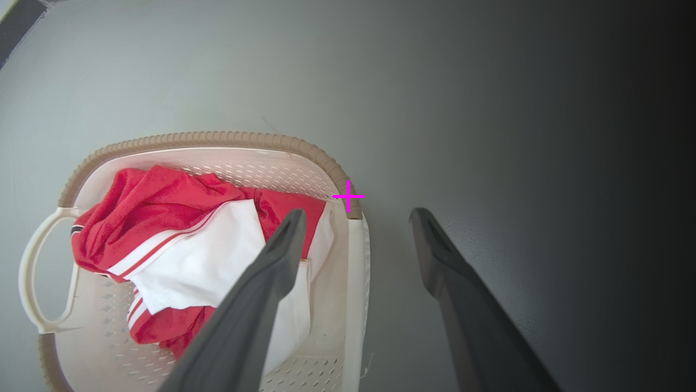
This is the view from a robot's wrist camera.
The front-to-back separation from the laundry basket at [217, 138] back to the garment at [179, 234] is 0.034 m.
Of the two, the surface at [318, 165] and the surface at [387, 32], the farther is the surface at [387, 32].
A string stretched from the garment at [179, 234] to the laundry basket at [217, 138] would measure 0.102 m.
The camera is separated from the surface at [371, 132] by 0.325 m.
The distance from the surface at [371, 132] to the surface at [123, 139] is 0.411 m.
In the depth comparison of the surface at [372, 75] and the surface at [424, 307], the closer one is the surface at [424, 307].
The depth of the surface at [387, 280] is 0.290 m.
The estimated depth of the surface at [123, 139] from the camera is 0.428 m.
